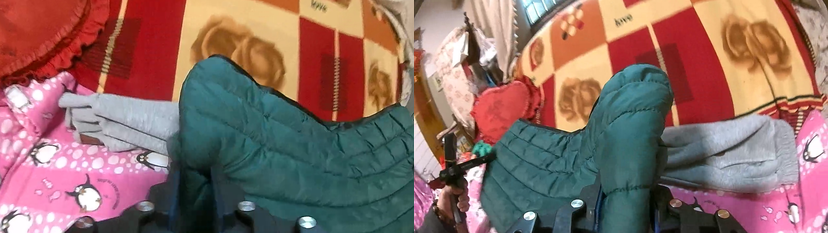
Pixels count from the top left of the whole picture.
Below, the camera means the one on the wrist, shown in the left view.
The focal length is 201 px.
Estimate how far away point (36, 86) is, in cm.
26.1
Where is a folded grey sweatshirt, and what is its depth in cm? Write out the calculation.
Position in the image: (128, 126)
Edge pixels: (114, 152), (121, 96)
Apparent size = √((121 − 114)² + (152 − 96)²) = 56 px
True size ≈ 8.7 cm
Distance from the camera = focal length × true size ÷ apparent size = 201 × 8.7 ÷ 56 = 31.2 cm
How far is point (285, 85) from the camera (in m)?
0.397
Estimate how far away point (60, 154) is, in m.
0.266
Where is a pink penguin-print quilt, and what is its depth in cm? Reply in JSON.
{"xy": [33, 178], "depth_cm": 21.5}
